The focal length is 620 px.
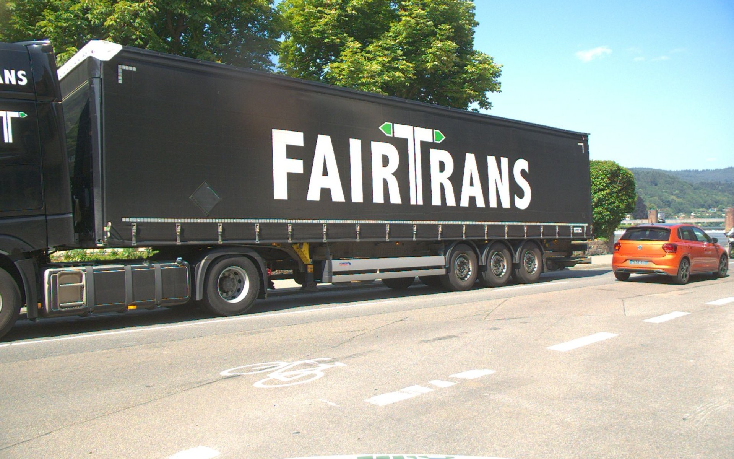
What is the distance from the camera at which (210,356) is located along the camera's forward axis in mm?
7124

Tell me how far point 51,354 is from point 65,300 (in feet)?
4.98

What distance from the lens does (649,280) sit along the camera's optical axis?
1599cm

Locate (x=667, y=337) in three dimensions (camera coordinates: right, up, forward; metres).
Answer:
(3.90, -1.41, 8.17)

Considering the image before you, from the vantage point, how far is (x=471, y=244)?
47.7 ft

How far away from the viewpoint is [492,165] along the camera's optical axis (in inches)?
591

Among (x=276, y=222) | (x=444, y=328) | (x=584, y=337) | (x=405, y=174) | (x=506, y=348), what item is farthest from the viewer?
(x=405, y=174)

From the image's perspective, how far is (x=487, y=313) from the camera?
10.4 m

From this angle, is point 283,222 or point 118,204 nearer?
point 118,204

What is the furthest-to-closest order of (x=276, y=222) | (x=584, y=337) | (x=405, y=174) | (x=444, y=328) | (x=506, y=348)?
1. (x=405, y=174)
2. (x=276, y=222)
3. (x=444, y=328)
4. (x=584, y=337)
5. (x=506, y=348)

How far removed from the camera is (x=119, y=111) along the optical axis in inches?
363

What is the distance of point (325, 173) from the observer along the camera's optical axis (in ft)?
38.2

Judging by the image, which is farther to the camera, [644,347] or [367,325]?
[367,325]

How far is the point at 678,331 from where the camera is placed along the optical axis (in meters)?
8.57

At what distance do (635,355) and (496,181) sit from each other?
27.2ft

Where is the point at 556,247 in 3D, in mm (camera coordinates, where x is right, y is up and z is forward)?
(5255, -584, 17640)

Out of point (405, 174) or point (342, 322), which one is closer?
point (342, 322)

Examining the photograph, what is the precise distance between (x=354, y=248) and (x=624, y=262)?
277 inches

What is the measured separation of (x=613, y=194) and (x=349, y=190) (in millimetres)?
20476

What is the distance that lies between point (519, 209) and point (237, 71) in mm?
8053

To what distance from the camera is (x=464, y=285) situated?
1410 centimetres

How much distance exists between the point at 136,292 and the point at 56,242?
1313 mm

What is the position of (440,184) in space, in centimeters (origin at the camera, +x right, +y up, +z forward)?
(149, 87, 1366)
